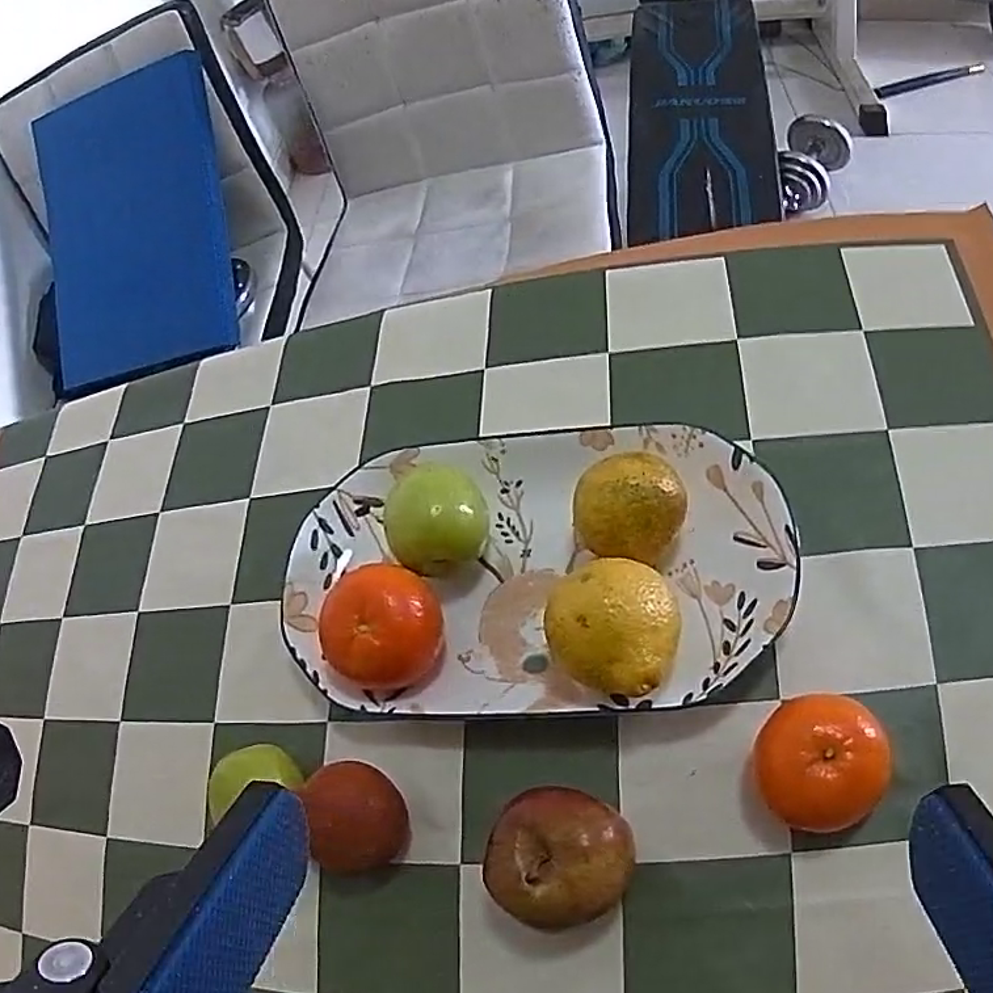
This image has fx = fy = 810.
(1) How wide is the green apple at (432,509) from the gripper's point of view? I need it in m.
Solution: 0.053m.
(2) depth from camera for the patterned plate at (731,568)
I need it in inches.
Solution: 15.9in.
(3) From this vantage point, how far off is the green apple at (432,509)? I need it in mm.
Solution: 396mm.
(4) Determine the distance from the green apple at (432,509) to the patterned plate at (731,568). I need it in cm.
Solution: 15.2cm.
